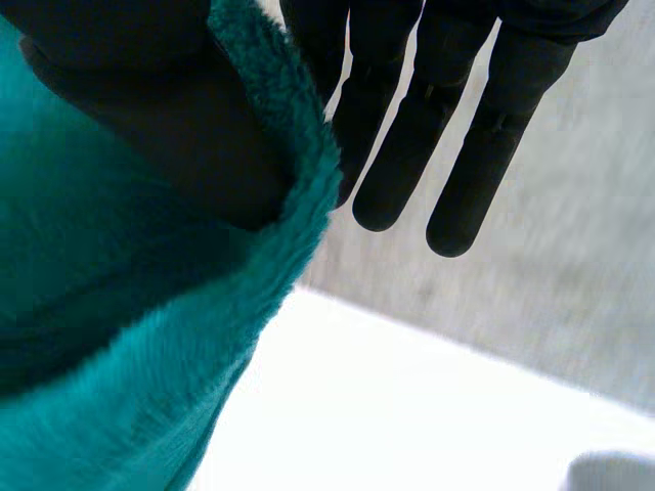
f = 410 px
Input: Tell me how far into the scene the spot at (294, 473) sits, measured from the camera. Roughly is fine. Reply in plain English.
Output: Estimated at 33 cm.
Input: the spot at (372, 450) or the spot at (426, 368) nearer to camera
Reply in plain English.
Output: The spot at (372, 450) is the nearer one.
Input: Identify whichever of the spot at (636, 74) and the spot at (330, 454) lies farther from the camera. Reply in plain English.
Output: Farther: the spot at (636, 74)
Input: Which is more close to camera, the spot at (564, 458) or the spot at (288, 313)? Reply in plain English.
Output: the spot at (564, 458)
